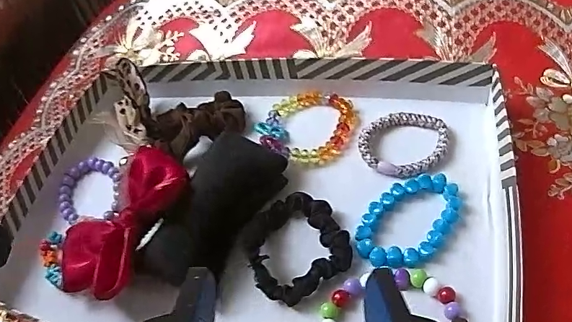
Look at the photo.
One statement says the dark red bow is right of the image centre; another says it is left. Which should be rejected, the first or the second?
=> The first.
After a horizontal flip of the image, would the dark red bow sit on the right side of the black scrunchie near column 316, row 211?
=> Yes.
